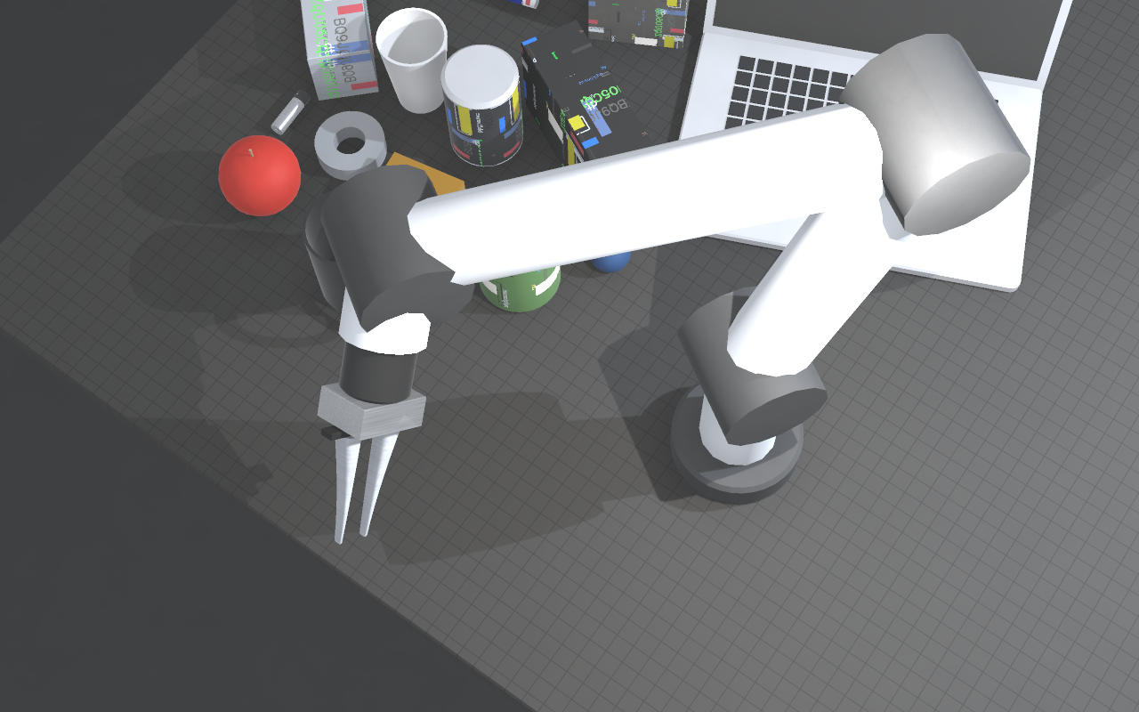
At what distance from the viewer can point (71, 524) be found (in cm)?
233.6

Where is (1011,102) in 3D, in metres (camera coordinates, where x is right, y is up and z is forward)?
(0.444, 0.255, 1.562)

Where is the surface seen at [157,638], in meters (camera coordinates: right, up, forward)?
(-0.600, -0.411, 2.260)

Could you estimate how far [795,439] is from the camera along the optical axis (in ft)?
4.558

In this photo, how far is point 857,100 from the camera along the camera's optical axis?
1.018 metres

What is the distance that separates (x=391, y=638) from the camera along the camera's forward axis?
2.255m

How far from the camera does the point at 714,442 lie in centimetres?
135.7

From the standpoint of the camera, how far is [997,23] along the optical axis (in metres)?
1.530

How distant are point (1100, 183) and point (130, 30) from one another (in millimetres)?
1796

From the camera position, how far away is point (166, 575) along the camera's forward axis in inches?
90.56

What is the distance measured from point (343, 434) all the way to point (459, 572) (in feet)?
0.766

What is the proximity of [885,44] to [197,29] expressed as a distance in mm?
1522

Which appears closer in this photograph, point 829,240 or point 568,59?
point 829,240

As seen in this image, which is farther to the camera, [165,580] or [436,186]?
[165,580]

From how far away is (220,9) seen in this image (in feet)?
8.965

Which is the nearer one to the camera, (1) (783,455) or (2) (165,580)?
(1) (783,455)

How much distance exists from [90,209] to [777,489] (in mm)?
728
